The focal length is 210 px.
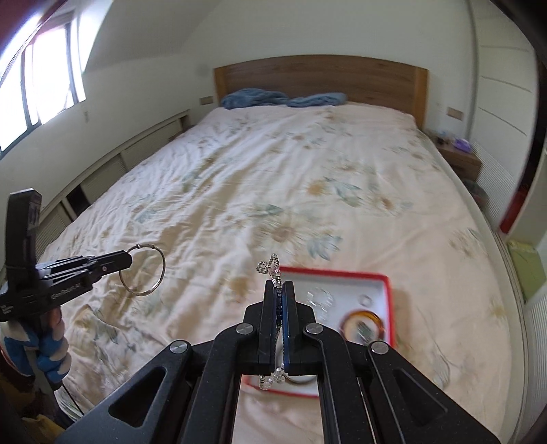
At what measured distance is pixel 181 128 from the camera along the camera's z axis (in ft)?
6.362

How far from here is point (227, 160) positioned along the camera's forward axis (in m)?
0.827

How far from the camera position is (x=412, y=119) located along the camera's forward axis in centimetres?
107.5

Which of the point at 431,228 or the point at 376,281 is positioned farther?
the point at 431,228

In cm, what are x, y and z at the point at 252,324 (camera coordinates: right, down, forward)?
(-1.2, 4.1, 8.7)

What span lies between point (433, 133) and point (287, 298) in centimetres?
199.4

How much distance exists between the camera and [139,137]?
145.1 centimetres

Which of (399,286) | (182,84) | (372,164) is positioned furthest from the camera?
(182,84)

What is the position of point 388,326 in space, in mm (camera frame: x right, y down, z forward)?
(177, 151, 282)

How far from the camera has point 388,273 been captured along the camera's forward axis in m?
0.365

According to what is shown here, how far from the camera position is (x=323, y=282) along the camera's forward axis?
0.369 meters

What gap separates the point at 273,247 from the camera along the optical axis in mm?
450

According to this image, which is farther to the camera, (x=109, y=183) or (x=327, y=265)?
(x=109, y=183)

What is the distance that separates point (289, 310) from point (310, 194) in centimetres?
50.9

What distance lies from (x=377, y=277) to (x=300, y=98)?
1420 millimetres

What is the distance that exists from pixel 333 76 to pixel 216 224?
157.4 cm

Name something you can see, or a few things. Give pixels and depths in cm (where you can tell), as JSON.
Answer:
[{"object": "nightstand", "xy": [458, 153]}, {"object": "box", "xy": [385, 284], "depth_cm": 33.0}, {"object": "thin silver hoop", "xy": [143, 270]}, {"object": "sparkling silver chain", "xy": [269, 268]}]

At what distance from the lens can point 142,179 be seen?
848mm
